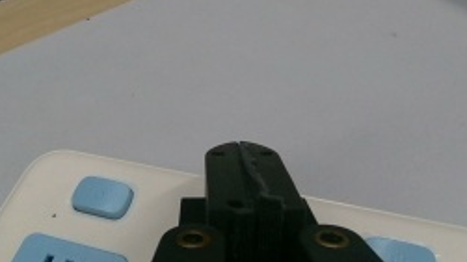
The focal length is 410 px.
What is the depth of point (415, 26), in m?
0.194
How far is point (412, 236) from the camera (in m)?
0.106
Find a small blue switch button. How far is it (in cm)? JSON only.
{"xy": [101, 197], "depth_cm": 12.2}
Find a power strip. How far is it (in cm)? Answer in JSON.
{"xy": [58, 244], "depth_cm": 11.7}
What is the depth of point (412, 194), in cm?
14.5
